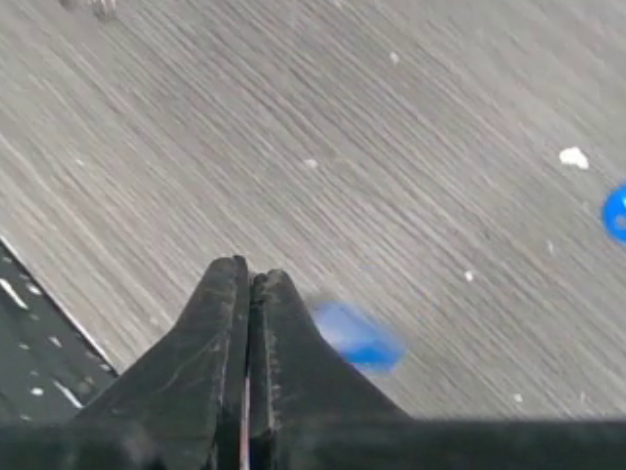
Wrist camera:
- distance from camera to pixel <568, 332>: 332 mm
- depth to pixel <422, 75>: 351 mm
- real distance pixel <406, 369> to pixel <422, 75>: 120 mm
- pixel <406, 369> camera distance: 335 mm
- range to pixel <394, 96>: 351 mm
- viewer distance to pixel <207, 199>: 351 mm
